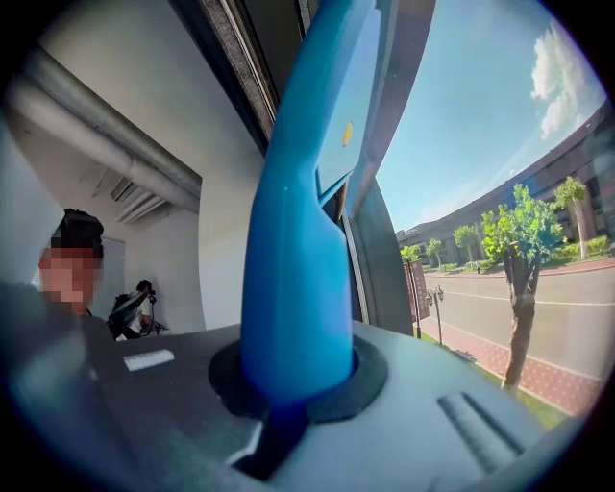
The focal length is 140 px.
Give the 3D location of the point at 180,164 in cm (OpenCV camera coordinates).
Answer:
(-56.9, -35.1, 49.4)

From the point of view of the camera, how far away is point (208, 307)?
1.015ft

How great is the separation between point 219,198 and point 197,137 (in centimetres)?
16.9

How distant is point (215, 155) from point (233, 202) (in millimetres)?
147

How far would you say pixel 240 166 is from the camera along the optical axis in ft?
1.22

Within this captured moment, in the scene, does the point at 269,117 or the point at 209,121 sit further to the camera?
the point at 209,121

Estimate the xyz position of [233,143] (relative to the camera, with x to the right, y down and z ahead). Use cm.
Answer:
(-18.4, -25.2, 30.9)

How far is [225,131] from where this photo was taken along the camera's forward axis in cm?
26.8

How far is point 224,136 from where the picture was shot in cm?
28.3

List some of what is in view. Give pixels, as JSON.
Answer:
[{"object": "handle", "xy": [299, 239]}, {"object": "dark cap", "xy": [79, 231]}, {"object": "glass", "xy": [480, 144]}]

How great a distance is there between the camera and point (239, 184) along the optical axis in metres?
0.36

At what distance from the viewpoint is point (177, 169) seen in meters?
0.50

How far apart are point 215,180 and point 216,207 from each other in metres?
0.10

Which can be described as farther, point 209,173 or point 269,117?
point 209,173

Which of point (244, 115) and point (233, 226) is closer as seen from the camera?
point (244, 115)

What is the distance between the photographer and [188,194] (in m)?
0.76

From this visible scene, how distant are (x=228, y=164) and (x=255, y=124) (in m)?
0.28

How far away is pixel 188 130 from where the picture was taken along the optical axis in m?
0.23
